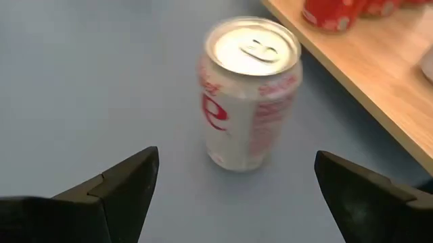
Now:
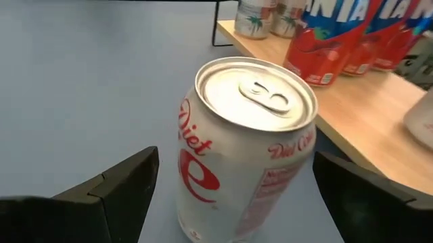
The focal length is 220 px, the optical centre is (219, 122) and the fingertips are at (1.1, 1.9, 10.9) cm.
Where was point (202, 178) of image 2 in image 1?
[216, 112]
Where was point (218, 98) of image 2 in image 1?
[224, 55]
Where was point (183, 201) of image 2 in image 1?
[207, 131]
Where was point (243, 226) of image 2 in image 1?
[250, 148]
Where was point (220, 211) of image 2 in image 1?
[232, 137]
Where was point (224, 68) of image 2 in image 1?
[230, 30]
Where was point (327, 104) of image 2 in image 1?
[342, 51]
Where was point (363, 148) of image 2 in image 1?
[369, 92]
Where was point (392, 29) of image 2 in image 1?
out of view
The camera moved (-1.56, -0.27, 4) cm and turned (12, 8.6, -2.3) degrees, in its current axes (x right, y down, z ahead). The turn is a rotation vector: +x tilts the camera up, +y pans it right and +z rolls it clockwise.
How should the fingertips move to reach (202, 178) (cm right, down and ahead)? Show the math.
Same point in image 1: (216, 112)
Lens distortion: small
Without the rotation = (216, 112) rotated by (-12, -8.6, 2.3) degrees = (182, 158)
Disparity in x = 182 - 202 = -20 px
Pixels from centre = 182 - 219 = -37 px
Depth = (focal length × move right - pixels from centre × move ahead) / disparity = (220 × (-1.56) - (-37) × 4) / (-20) = (-343.2 - (-148)) / (-20) = -195.2 / (-20) = 9.8 cm
Right of the camera = (x - centre x) × depth / focal length = (202 - 219) × 9.8 / 220 = -0.8 cm
Down from the camera = (y - centre y) × depth / focal length = (178 - 122) × 9.8 / 220 = 2.5 cm
From the fingertips = (right, down, depth) - fingertips = (-0.8, 2.5, 9.8) - (1.1, 1.9, 10.9) = (-1.9, 0.6, -1.1) cm
Would closing now pinch that exact spot? yes
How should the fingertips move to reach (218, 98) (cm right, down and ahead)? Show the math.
Same point in image 1: (224, 55)
Lens distortion: small
Without the rotation = (224, 55) rotated by (-12, -8.6, 2.3) degrees = (193, 102)
Disparity in x = 193 - 218 = -25 px
Pixels from centre = 193 - 219 = -26 px
Depth = (focal length × move right - pixels from centre × move ahead) / disparity = (220 × (-1.56) - (-26) × 4) / (-25) = (-343.2 - (-104)) / (-25) = -239.2 / (-25) = 9.6 cm
Right of the camera = (x - centre x) × depth / focal length = (218 - 219) × 9.6 / 220 = 0.0 cm
Down from the camera = (y - centre y) × depth / focal length = (98 - 122) × 9.6 / 220 = -1.0 cm
From the fingertips = (right, down, depth) - fingertips = (0.0, -1.0, 9.6) - (1.1, 1.9, 10.9) = (-1.1, -2.9, -1.3) cm
Would closing now pinch that exact spot? no
